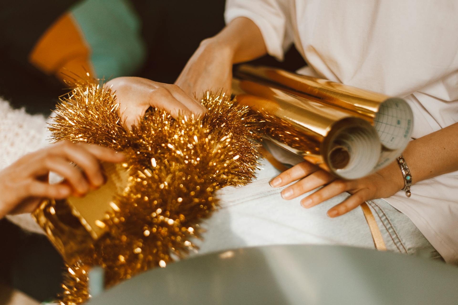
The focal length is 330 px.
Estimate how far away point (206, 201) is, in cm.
39.2
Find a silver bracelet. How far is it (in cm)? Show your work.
Pixel: (405, 175)
Endpoints: (401, 154), (409, 196)
Span in the image = sqrt((409 - 401)**2 + (196 - 154)**2) = 43 px
Actual span ~ 6.4 cm
Depth = focal length * actual span / span in the image = 330 * 6.4 / 43 = 49.1 cm
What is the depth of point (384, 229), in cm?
44.5
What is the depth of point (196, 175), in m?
0.383
